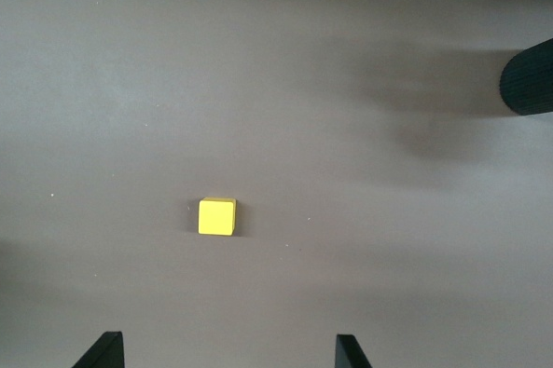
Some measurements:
**Question:** Where is the block vertically relative to where my hand is pointing, in the wrist camera image?
**Answer:** up: 1.9 centimeters

**Question:** Find the left/right offset of the block relative to the tips of the gripper.
**Answer:** left: 4.5 centimeters

**Question:** Robot self-check: advance 70 centimeters in gripper direction; still short of the block? True or false?
**Answer:** false

